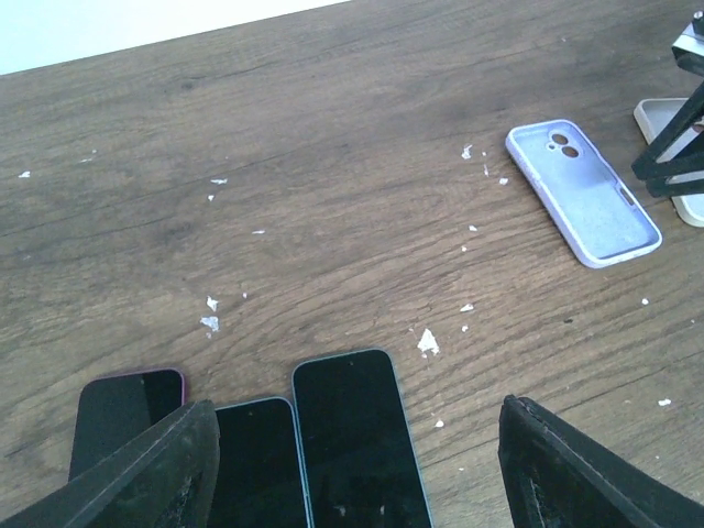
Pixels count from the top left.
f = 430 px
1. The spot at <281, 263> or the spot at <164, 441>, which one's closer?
The spot at <164, 441>
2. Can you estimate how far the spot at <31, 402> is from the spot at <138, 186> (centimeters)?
Approximately 19.6 centimetres
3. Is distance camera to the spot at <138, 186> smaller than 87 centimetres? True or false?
True
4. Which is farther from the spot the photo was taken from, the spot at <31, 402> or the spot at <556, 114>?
The spot at <556, 114>
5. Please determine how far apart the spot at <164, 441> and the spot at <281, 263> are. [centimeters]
Approximately 28.2 centimetres
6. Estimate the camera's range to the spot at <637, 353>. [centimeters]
Approximately 31.5 centimetres
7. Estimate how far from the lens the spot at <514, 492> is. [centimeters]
Approximately 8.8 centimetres
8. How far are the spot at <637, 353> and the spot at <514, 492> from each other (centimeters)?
Approximately 28.6 centimetres
